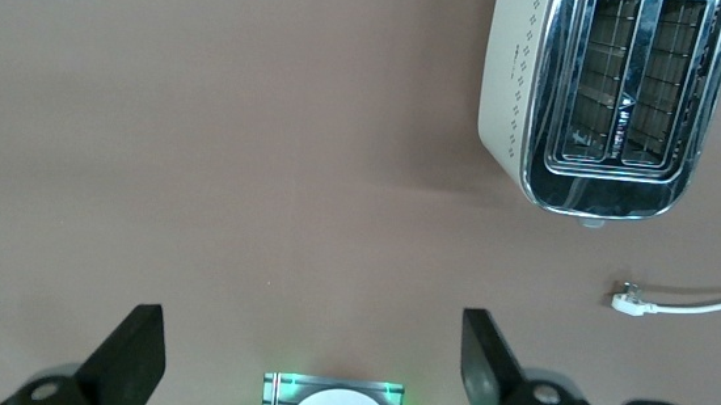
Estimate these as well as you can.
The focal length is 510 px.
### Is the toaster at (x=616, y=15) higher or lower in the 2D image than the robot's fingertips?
higher

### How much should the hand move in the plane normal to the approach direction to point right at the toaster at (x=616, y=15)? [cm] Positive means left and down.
(-23.5, -12.9)

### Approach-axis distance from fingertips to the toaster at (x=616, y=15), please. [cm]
27.0

